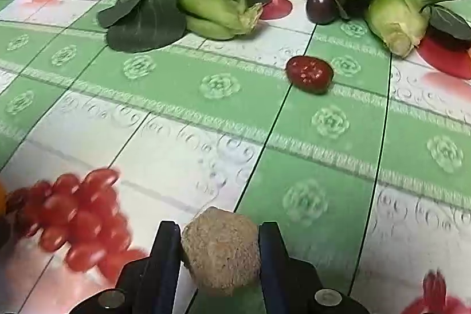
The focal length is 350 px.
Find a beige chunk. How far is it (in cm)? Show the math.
Location: (218, 242)
Edges: (217, 208), (224, 294)
Apparent span = √((224 − 217)² + (294 − 208)²) = 86 px
Actual span ≈ 2.9 cm
Distance from the camera = focal length × actual span / apparent span = 350 × 2.9 / 86 = 11.8 cm
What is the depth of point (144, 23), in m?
0.24
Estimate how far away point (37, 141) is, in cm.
19.1
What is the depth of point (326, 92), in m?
0.20
